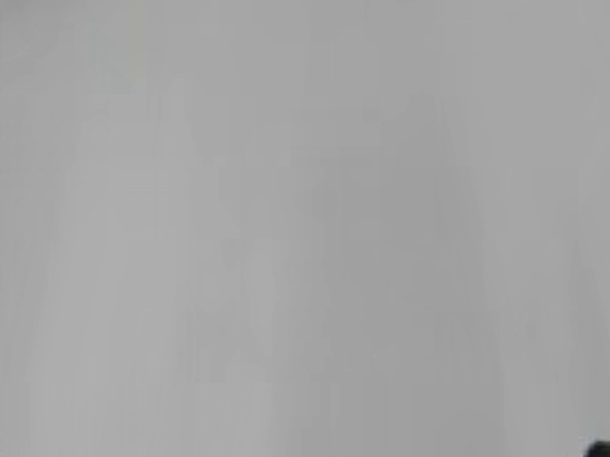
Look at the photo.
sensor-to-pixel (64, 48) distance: 16.7 inches.
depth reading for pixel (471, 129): 15.7 inches.
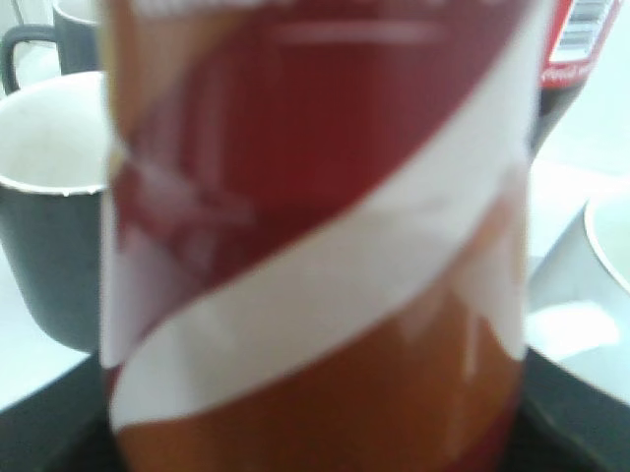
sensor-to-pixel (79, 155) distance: 8.2 inches.
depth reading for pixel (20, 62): 13.9 inches.
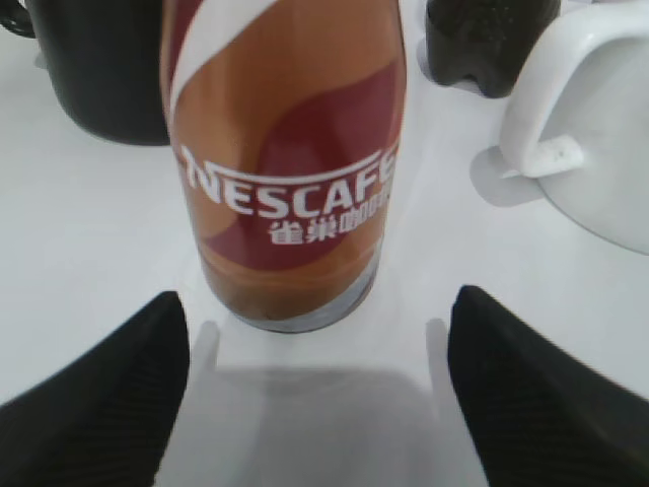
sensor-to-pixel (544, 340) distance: 3.7 inches.
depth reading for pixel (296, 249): 4.5 inches.
